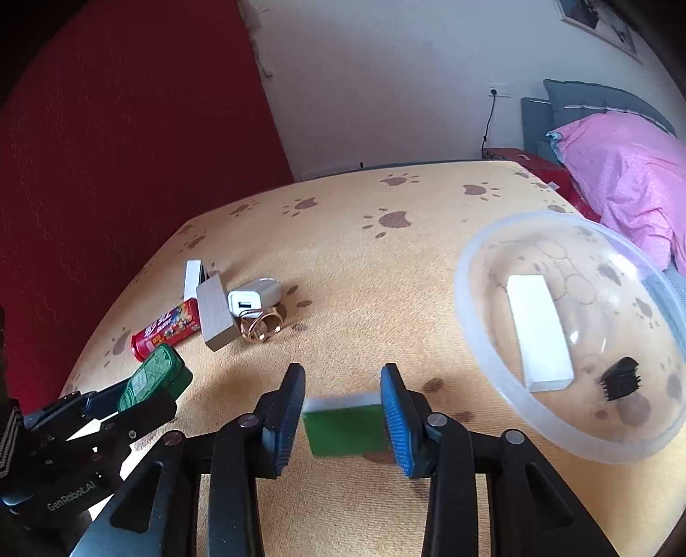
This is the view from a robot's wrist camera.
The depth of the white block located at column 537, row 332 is 134 mm.
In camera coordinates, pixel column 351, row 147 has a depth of 1404 mm.
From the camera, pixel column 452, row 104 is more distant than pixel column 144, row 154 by 690 mm.
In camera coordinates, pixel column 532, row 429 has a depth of 107 mm.
